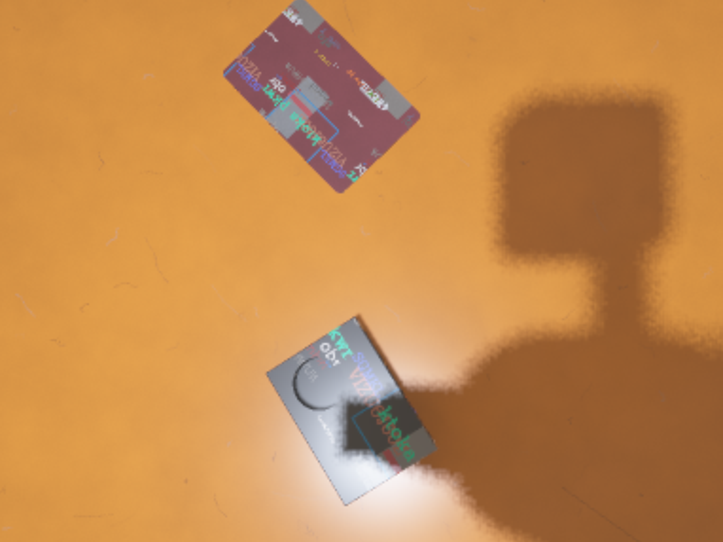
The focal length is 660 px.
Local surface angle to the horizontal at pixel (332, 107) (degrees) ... 0
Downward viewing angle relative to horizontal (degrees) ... 79
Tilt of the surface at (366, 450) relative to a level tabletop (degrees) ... 0
